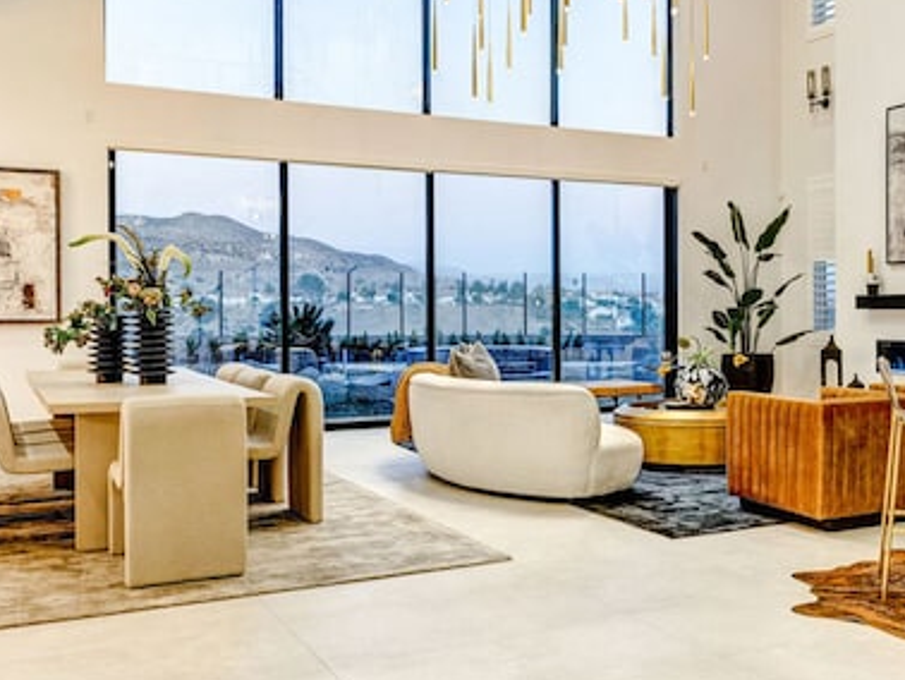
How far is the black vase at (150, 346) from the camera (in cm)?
545.3
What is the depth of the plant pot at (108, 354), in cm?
555.5
